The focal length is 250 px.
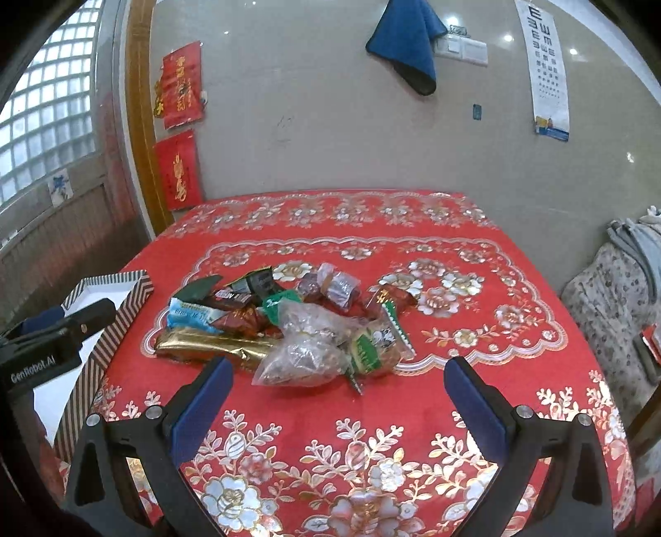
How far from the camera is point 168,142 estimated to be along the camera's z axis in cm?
60.6

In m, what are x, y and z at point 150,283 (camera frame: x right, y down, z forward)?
(-0.308, -0.001, 0.337)

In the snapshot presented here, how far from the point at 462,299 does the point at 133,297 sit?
1.554ft

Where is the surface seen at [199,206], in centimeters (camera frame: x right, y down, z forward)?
(-43.3, -24.4, 68.8)

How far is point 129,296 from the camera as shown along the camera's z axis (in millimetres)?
282

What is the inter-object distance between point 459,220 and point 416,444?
0.482 metres

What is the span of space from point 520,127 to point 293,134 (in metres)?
0.700

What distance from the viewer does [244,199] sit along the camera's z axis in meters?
0.680

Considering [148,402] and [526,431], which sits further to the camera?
[148,402]

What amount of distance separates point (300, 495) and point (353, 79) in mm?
801

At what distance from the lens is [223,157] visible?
652 millimetres

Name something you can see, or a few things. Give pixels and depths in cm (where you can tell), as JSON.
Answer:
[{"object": "green-and-white bag", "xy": [374, 345], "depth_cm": 21.8}, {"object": "blue cloth", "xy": [407, 50]}, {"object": "eye chart", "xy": [545, 70]}]

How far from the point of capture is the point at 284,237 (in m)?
0.466

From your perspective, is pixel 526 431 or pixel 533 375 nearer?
pixel 526 431

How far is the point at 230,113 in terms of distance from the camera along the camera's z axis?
572mm

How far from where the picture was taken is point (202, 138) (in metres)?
0.612

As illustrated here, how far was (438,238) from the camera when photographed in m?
0.440

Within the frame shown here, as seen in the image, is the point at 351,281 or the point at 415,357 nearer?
the point at 415,357
